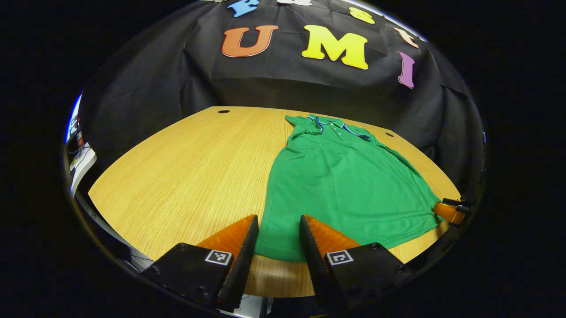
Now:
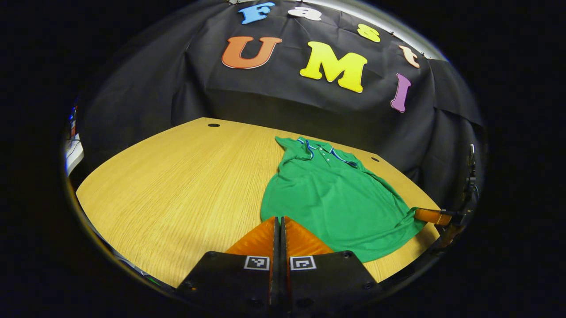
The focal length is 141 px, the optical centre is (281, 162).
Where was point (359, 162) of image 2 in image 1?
[372, 136]
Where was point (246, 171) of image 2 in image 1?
[255, 148]
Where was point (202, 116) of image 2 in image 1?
[212, 106]
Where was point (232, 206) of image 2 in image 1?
[240, 179]
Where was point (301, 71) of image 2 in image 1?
[303, 53]
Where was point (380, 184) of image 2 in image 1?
[395, 157]
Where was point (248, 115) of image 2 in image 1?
[257, 99]
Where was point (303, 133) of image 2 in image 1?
[313, 111]
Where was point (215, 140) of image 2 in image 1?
[224, 124]
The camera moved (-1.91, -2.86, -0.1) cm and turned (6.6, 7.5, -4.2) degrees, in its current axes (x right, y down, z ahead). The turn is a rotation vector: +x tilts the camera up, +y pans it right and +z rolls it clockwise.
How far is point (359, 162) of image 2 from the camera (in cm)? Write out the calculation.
Match in image 1: (372, 136)
Lens distortion: too large to triangulate
Estimated depth ~ 47.0 cm
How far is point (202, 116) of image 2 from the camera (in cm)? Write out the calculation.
Match in image 1: (212, 106)
Lens distortion: too large to triangulate
Estimated depth ~ 66.0 cm
